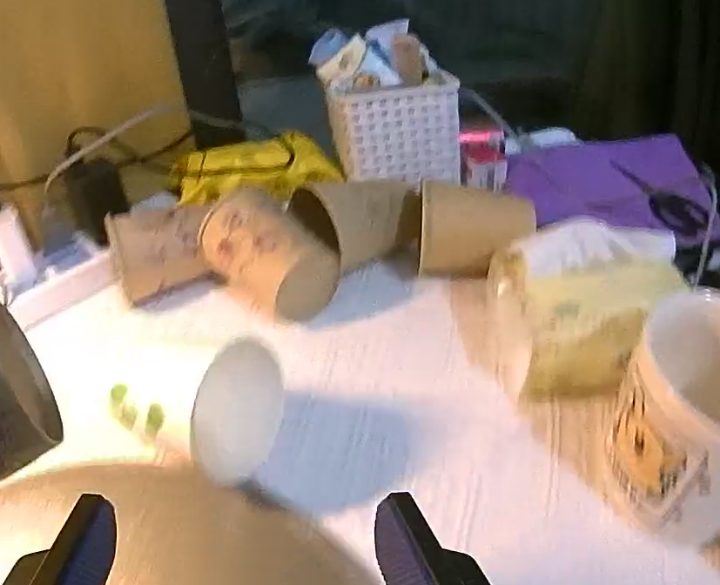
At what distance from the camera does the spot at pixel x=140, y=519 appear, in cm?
22.9
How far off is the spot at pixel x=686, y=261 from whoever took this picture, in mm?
347
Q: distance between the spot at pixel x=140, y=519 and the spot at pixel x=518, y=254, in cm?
24.5
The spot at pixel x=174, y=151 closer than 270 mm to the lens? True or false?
False.
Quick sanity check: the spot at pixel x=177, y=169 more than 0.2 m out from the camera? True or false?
True.
